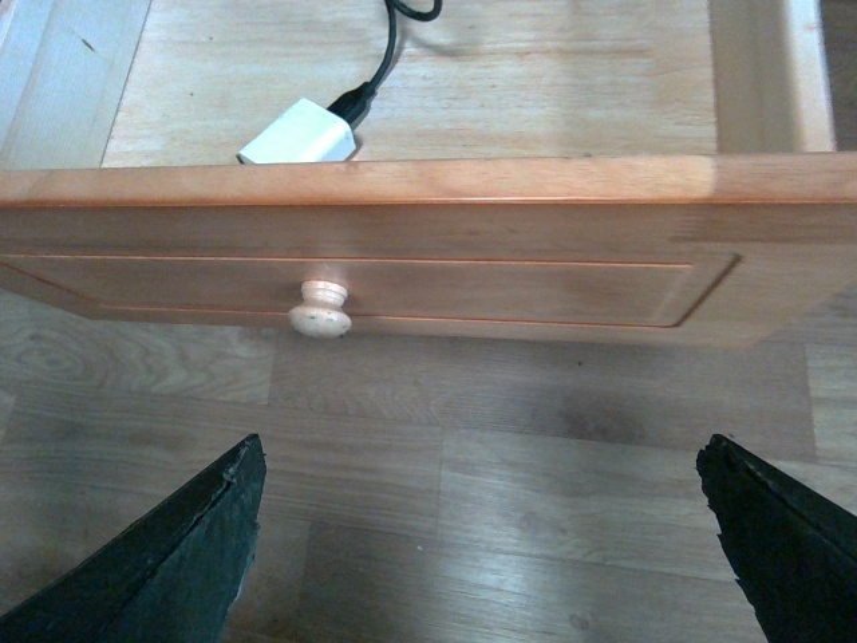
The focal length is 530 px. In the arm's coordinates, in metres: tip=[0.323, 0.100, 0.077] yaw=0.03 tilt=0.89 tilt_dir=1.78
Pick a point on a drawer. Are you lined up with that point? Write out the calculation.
Drawer: pixel (608, 294)
Going straight down, the gripper lands at: (529, 508)
Error right in the image ≈ 0.040 m
Error up in the image ≈ 0.067 m
Image right, in the arm's axes = (cos(yaw), sin(yaw)) = (cos(0.03), sin(0.03)) = (1.000, 0.030)
Image up, in the arm's axes = (-sin(yaw), cos(yaw)) = (-0.030, 1.000)
Move = error right · image right + error up · image up = 0.040 · (1.000, 0.030) + 0.067 · (-0.030, 1.000) = (0.038, 0.068) m
New position = tip + move = (0.323, 0.100) + (0.038, 0.068) = (0.361, 0.168) m
Length of the move = √(0.038² + 0.068²) = 0.078 m
Lined up (within 0.02 m)? 0.078 ≥ 0.02, so no
